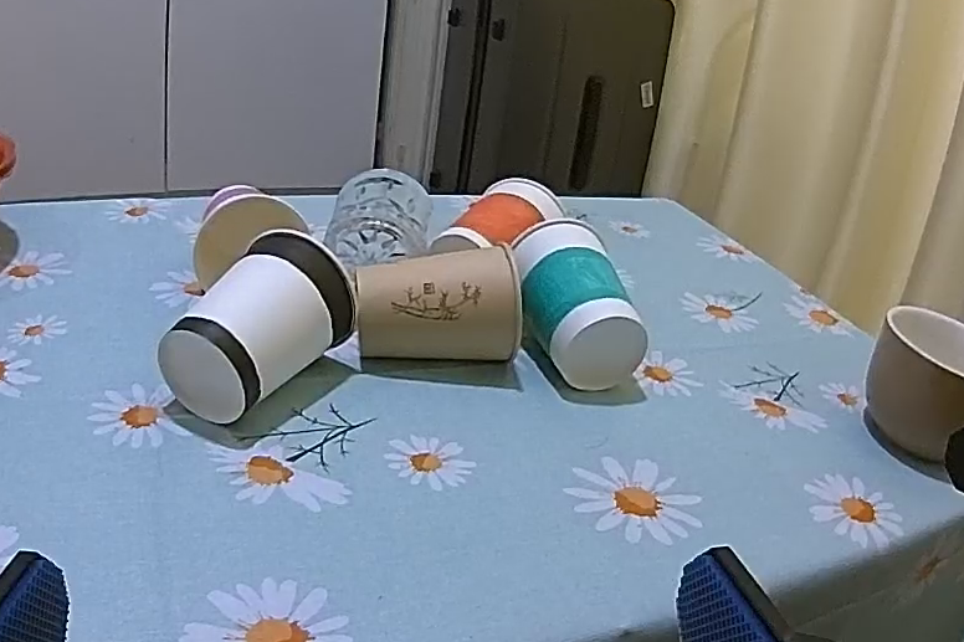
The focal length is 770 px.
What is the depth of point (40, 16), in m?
1.47
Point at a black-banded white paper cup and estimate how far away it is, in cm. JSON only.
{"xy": [273, 313], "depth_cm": 37.0}
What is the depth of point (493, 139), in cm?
139.9
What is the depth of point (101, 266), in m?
0.52
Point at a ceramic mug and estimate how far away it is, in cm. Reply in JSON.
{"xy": [936, 374], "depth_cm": 35.7}
